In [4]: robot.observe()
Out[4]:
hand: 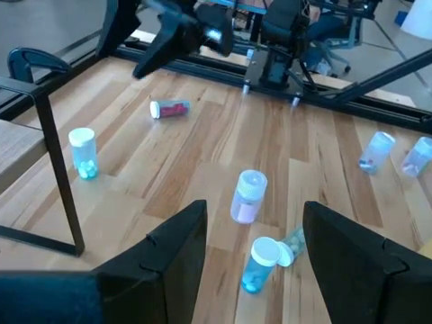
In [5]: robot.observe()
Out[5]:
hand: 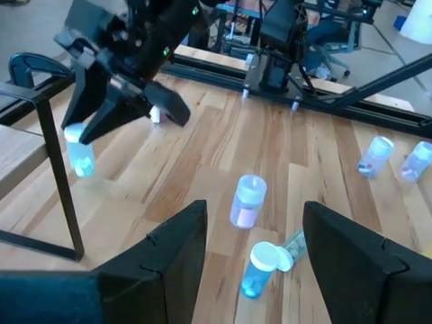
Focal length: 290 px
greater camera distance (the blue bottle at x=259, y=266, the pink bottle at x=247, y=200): pink bottle
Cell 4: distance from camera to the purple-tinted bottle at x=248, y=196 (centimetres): 32.1
